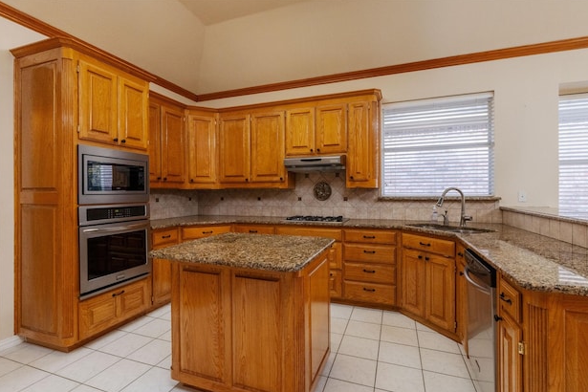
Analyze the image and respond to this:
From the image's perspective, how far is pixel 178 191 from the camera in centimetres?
413

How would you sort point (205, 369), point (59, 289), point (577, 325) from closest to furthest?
point (577, 325) → point (205, 369) → point (59, 289)

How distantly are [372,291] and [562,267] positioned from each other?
1908 millimetres

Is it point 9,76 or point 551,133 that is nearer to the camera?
point 9,76

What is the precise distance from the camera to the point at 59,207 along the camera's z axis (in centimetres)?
213

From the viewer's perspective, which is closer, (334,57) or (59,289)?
(59,289)

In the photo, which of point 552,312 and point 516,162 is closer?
point 552,312

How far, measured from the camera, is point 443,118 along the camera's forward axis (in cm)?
329

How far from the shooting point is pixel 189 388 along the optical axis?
1.74m

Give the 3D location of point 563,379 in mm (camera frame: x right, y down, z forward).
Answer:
(1027, 698, 1017)

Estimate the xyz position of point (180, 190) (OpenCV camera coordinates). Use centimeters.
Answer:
(-174, -8, 417)

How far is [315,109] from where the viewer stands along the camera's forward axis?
3.46 meters

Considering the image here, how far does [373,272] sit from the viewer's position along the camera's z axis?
9.68 ft

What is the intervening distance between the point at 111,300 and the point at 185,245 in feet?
4.14

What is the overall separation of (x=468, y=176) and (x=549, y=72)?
1.29m

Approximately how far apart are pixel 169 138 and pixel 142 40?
1104 millimetres

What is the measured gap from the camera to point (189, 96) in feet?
14.0

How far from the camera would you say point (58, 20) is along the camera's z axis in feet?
8.18

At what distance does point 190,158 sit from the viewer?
3781mm

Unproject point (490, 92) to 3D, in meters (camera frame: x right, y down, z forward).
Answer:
(2.23, -1.17, 3.07)

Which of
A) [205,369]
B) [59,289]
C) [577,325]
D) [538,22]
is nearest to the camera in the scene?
[577,325]

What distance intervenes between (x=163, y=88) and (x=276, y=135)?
1.72m

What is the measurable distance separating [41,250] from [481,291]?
3200 millimetres
